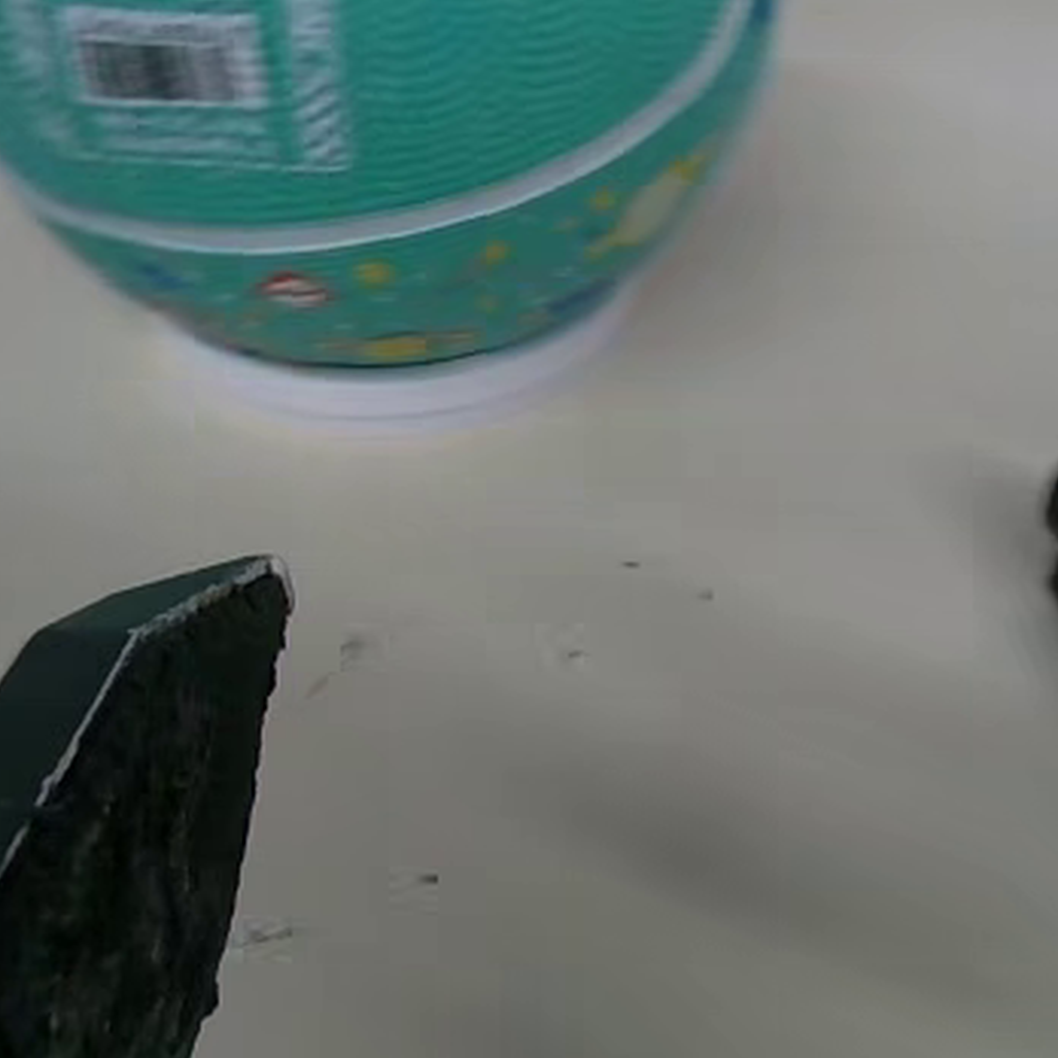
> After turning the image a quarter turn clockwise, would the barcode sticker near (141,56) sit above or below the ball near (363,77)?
above
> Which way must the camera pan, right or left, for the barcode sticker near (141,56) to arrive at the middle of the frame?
left
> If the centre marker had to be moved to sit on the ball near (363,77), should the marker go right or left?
left
